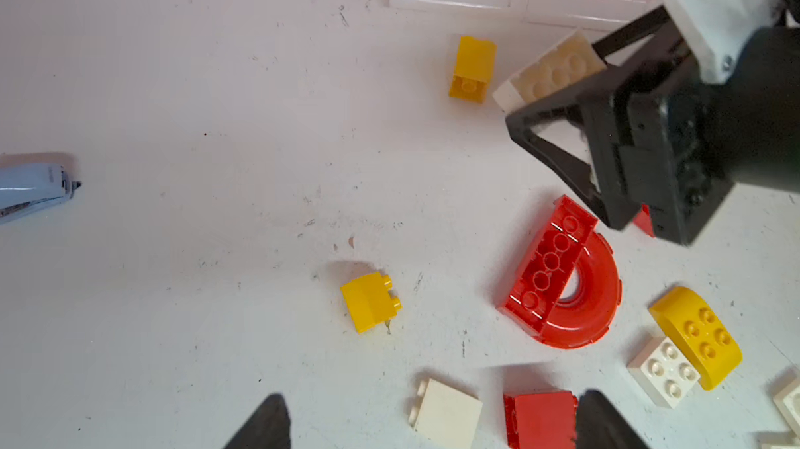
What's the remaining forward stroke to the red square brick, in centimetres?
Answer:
Approximately 12.0 cm.
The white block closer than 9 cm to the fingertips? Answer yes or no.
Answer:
no
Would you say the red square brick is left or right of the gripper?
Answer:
Confirmed: right.
